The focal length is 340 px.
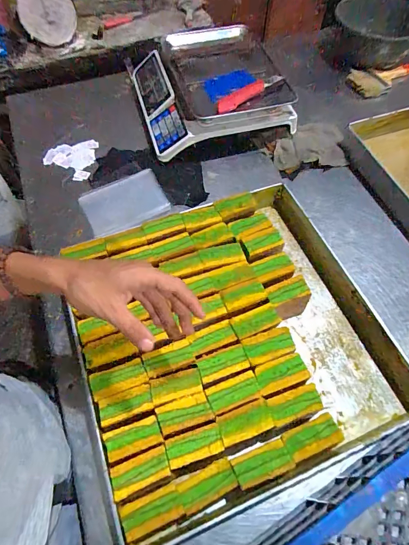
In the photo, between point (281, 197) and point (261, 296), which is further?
point (281, 197)

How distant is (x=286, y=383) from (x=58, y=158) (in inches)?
27.18

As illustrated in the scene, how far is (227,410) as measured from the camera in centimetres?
46.8

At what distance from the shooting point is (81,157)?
0.782 meters

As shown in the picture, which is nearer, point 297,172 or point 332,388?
point 332,388

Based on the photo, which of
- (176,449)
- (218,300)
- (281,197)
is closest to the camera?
(176,449)

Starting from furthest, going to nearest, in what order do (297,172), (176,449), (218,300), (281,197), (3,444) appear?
1. (297,172)
2. (281,197)
3. (218,300)
4. (176,449)
5. (3,444)

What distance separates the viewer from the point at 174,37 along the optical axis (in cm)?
79.3

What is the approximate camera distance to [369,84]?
0.935 meters

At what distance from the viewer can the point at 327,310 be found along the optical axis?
0.616 metres

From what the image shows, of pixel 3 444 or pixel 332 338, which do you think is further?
pixel 332 338

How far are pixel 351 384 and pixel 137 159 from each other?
632 mm

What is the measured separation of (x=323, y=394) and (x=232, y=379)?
0.166 meters

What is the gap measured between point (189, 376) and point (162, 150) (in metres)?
0.501

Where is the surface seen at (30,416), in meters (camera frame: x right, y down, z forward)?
(-0.205, 0.168, 0.406)

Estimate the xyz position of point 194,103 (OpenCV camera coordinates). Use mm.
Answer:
(-23, -378, 734)

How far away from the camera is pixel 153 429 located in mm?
459

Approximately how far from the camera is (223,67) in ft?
2.784

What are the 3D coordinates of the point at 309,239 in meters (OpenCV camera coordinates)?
(0.200, -0.066, 0.646)

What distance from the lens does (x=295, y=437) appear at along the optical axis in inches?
17.87

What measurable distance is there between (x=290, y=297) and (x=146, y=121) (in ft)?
1.838

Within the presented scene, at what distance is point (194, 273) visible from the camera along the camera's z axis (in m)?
0.566

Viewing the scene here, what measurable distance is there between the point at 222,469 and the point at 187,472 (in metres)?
0.044
